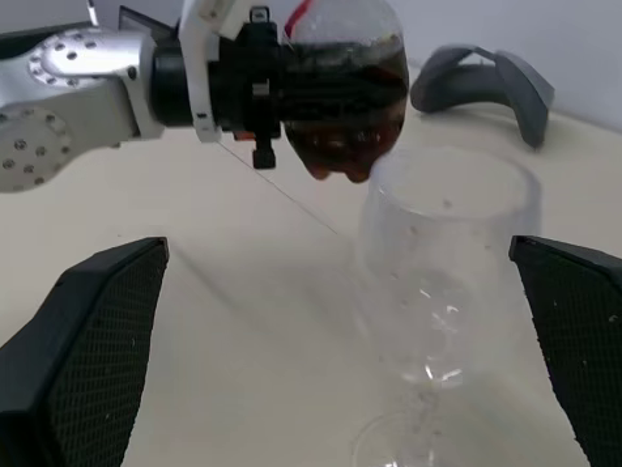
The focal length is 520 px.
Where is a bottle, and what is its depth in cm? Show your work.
Position in the image: (343, 26)
Endpoints: (297, 53), (404, 51)
Apparent span = sqrt((404 - 297)^2 + (53 - 51)^2) = 107 px
Real span: about 5.9 cm
Depth = focal length * real span / apparent span = 520 * 5.9 / 107 = 28.7 cm
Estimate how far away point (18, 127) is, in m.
0.262
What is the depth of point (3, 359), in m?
0.062
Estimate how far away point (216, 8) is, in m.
0.240
